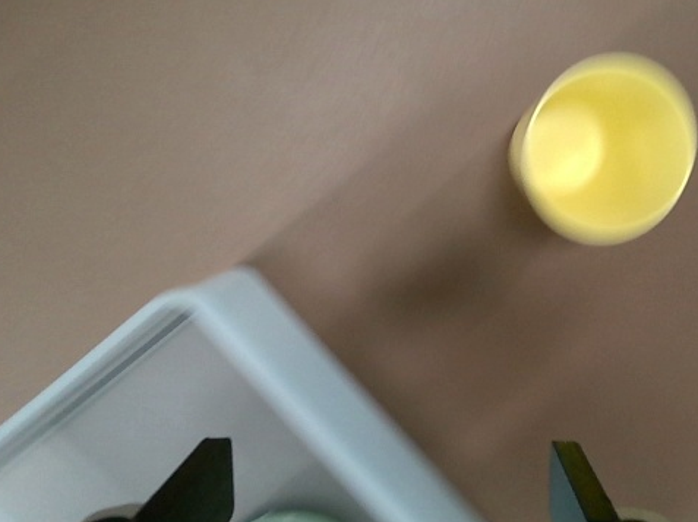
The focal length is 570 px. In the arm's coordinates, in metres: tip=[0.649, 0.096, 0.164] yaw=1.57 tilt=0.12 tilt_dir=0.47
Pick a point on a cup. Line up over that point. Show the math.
Cup: at (605, 148)
Spot straight below the gripper: (395, 290)
Error right in the picture ≈ 0.121 m
Error up in the picture ≈ 0.080 m
Picture right, in the arm's axes = (cos(yaw), sin(yaw)) = (cos(1.57), sin(1.57)) = (0.001, 1.000)
Picture up, in the arm's axes = (-sin(yaw), cos(yaw)) = (-1.000, 0.001)
Move = error right × picture right + error up × picture up = 0.121 × (0.001, 1.000) + 0.080 × (-1.000, 0.001) = (-0.080, 0.121) m
New position = tip + move = (0.649, 0.096) + (-0.080, 0.121) = (0.569, 0.217) m
Distance to move = √((-0.080)² + 0.121²) = 0.145 m
Lined up already (within 0.02 m)? 0.145 ≥ 0.02, so no
